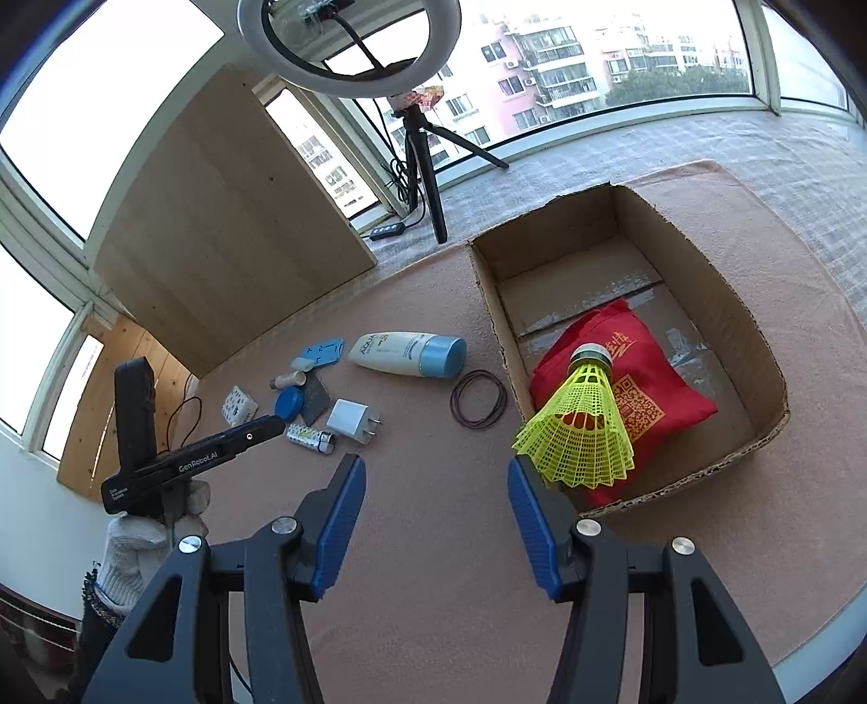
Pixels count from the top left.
Input: If the white charger at (x=350, y=419) is dragged toward the yellow shuttlecock at (x=576, y=441), which side of the white charger at (x=350, y=419) leads, left or right?
Output: Right
Input: With x set to the white charger at (x=350, y=419)'s center column, would img[:, :x] contain the yellow shuttlecock at (x=576, y=441)'s center?
Output: No
